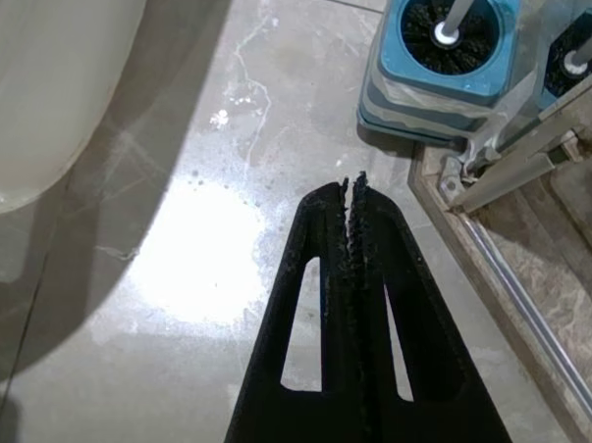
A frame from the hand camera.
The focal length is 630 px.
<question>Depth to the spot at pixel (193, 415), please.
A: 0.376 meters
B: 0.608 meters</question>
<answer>B: 0.608 meters</answer>
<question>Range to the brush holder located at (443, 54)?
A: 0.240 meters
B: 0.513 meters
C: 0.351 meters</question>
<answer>B: 0.513 meters</answer>
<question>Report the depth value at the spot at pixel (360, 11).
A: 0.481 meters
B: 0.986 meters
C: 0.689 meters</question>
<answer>C: 0.689 meters</answer>
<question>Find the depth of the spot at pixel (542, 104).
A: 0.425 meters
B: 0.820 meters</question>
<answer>A: 0.425 meters</answer>
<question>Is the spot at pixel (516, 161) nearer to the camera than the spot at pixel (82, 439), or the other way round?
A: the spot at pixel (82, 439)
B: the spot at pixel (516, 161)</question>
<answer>B: the spot at pixel (516, 161)</answer>
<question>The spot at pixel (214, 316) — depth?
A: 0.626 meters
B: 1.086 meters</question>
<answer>A: 0.626 meters</answer>
